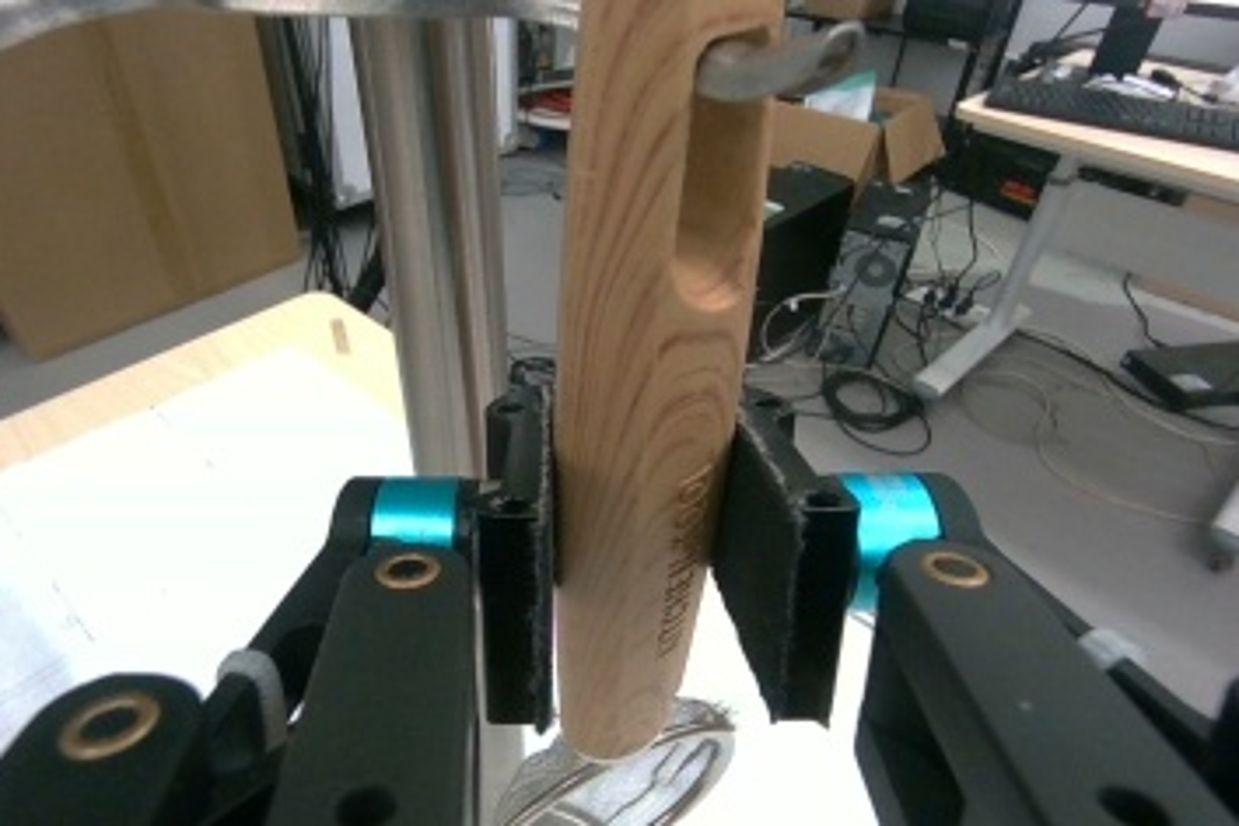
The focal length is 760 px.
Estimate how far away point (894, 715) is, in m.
0.072
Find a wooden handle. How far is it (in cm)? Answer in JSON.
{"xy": [670, 152], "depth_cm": 7.4}
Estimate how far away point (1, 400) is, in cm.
160.8
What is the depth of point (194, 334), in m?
1.842
